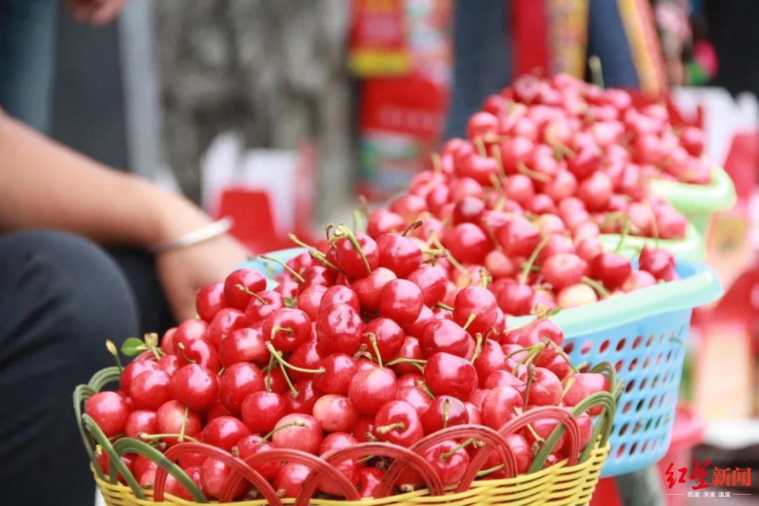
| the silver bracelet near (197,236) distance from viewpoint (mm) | 927 |
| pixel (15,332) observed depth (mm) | 806 |
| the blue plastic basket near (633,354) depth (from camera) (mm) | 753 |
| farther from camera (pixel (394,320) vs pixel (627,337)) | pixel (627,337) |
